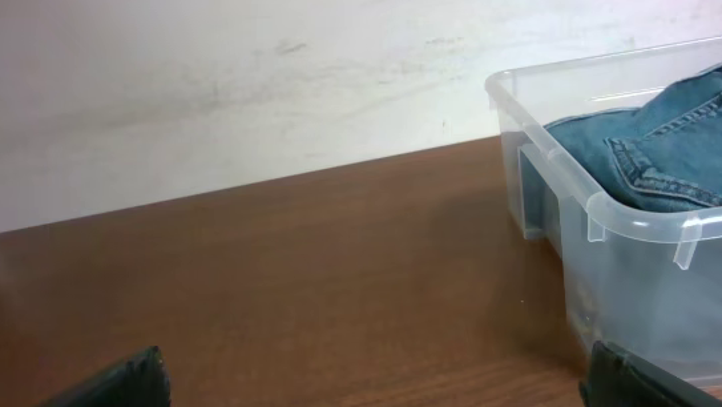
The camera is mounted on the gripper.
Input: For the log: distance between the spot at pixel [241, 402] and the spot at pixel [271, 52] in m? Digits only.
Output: 0.425
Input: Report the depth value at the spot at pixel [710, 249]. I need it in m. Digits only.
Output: 0.188
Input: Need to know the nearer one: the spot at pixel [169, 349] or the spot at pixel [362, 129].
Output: spot at pixel [169, 349]
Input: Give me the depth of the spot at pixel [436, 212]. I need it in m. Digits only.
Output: 0.475
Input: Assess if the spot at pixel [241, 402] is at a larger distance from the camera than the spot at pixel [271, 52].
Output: No.
